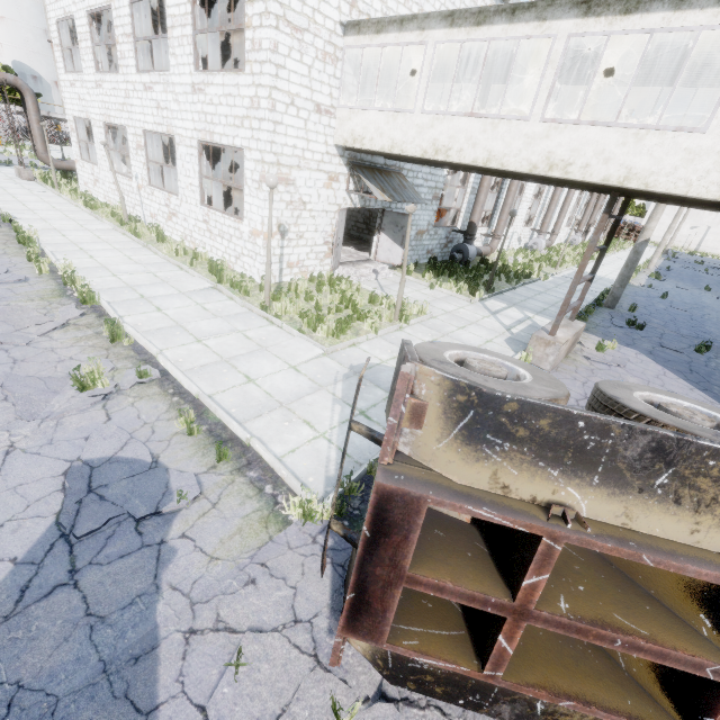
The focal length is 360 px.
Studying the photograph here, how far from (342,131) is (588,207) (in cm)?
3703

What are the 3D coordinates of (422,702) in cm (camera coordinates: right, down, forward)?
(55, 301, 316)

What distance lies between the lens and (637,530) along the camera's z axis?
233cm

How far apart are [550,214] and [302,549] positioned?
32265 millimetres

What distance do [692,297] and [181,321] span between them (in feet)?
97.8

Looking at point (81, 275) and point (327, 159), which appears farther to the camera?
point (327, 159)

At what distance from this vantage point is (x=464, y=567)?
2588 millimetres

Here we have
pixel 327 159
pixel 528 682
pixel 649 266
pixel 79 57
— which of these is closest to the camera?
pixel 528 682

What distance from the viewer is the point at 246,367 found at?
7.48 metres

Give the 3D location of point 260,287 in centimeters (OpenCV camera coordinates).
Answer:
(-316, -230, 1142)

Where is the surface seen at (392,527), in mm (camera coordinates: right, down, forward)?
(212, 1103, 2377)

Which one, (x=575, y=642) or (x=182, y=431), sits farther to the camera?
(x=182, y=431)

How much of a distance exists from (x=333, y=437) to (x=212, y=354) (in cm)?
348

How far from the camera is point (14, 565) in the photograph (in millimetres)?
3592

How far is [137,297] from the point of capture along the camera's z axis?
31.7 ft

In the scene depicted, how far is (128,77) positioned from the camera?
1440 centimetres

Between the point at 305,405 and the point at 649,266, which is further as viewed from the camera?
the point at 649,266

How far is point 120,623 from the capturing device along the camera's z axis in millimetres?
3311

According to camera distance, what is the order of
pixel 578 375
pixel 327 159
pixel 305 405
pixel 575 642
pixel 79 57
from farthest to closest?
1. pixel 79 57
2. pixel 327 159
3. pixel 578 375
4. pixel 305 405
5. pixel 575 642

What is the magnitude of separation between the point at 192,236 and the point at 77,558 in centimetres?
1328

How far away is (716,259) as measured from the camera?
190ft

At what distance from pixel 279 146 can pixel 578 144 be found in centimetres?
778

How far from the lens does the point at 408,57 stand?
502 inches
